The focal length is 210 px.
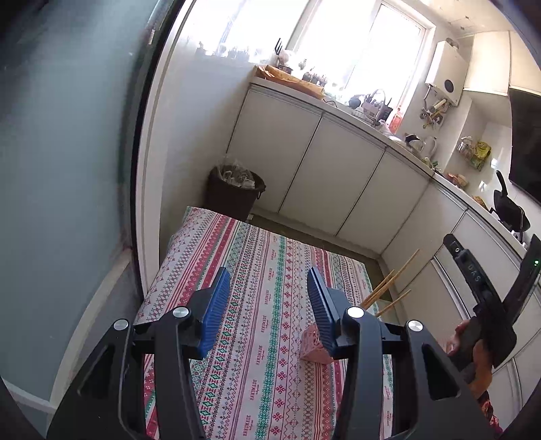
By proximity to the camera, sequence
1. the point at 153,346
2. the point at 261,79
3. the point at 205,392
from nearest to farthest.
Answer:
1. the point at 153,346
2. the point at 205,392
3. the point at 261,79

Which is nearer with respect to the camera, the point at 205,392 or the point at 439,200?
the point at 205,392

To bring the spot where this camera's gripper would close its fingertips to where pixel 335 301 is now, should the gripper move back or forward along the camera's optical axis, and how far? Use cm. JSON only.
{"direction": "back", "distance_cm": 4.4}

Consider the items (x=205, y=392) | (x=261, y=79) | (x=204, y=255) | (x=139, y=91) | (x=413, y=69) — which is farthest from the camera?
(x=413, y=69)

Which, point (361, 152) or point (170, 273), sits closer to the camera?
point (170, 273)

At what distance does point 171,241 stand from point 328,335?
1.596ft

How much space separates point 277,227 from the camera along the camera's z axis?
1.25 metres

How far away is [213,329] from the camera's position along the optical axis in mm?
80

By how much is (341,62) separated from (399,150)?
0.96 metres

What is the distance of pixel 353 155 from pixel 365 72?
0.97m

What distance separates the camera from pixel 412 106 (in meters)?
1.22

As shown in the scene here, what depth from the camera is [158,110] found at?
17.8cm

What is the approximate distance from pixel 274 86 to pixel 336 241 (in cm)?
100.0

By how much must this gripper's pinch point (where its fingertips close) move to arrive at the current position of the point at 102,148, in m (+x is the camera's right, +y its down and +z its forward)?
(-0.155, -0.102, 0.006)

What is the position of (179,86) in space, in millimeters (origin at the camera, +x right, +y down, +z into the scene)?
(-108, -160, 192)

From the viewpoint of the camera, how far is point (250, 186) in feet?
3.39

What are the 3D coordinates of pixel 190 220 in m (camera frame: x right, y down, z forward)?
(-0.221, -0.001, 0.547)

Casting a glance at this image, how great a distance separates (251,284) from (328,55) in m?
1.76

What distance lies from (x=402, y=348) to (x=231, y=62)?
777 mm

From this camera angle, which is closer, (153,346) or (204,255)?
(153,346)

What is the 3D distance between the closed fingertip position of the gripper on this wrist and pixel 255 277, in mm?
362

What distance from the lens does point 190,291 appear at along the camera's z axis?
37.8cm

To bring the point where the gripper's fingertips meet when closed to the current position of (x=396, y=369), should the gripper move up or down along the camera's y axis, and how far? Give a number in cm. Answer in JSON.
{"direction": "down", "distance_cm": 2.3}

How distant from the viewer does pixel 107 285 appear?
0.20 m

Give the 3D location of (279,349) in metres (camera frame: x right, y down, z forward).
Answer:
(0.018, 0.248, 0.349)

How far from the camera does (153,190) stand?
25.0 cm

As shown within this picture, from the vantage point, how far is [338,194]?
3.748 feet
